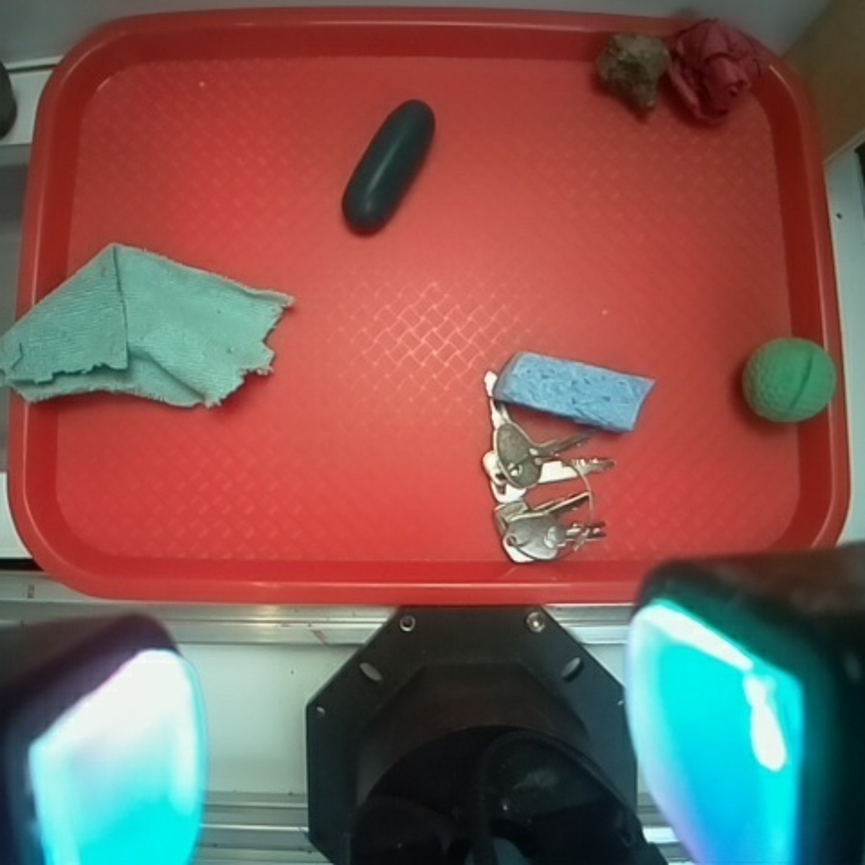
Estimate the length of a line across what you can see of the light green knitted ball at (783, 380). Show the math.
Actual size: about 4.0 cm
Opposite edges: (741, 380), (835, 380)
Size in pixels = 835 - 741 = 94 px
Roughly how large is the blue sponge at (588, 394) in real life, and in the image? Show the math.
Actual size: about 6.5 cm
Opposite edges: (501, 373), (641, 408)
Size in pixels = sqrt((641 - 501)^2 + (408 - 373)^2) = 144 px
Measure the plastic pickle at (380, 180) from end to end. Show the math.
Actual size: about 7.0 cm
Opposite edges: (351, 230), (426, 105)
Size in pixels = sqrt((426 - 351)^2 + (230 - 105)^2) = 146 px
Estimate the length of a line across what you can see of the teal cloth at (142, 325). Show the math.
Actual size: about 11.7 cm
Opposite edges: (19, 320), (272, 331)
Size in pixels = sqrt((272 - 19)^2 + (331 - 320)^2) = 253 px
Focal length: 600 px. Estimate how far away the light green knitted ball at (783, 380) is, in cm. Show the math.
Depth = focal length * actual size / size in pixels = 600 * 4.0 / 94 = 25.5 cm
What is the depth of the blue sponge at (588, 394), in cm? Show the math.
Depth = focal length * actual size / size in pixels = 600 * 6.5 / 144 = 27.1 cm
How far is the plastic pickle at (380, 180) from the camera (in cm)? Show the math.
Depth = focal length * actual size / size in pixels = 600 * 7.0 / 146 = 28.8 cm
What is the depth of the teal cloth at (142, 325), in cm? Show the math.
Depth = focal length * actual size / size in pixels = 600 * 11.7 / 253 = 27.7 cm
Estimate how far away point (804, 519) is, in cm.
27.8
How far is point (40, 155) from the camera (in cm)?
28.3
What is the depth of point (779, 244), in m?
0.29
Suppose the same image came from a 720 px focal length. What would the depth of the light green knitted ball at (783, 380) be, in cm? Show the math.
Depth = focal length * actual size / size in pixels = 720 * 4.0 / 94 = 30.6 cm
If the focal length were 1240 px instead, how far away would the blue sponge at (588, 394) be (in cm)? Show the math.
Depth = focal length * actual size / size in pixels = 1240 * 6.5 / 144 = 56.0 cm
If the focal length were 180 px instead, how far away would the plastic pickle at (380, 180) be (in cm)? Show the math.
Depth = focal length * actual size / size in pixels = 180 * 7.0 / 146 = 8.6 cm
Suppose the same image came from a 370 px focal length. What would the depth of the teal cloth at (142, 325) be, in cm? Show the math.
Depth = focal length * actual size / size in pixels = 370 * 11.7 / 253 = 17.1 cm
